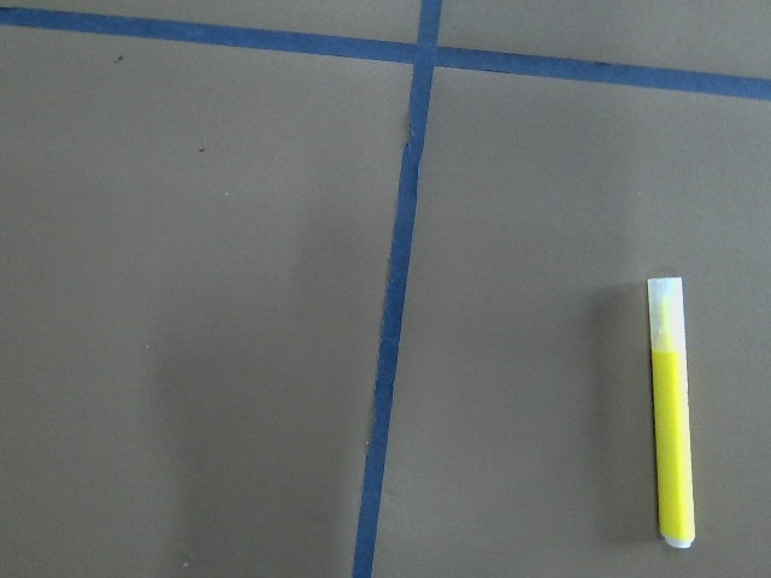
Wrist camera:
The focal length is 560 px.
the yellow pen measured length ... 13 centimetres
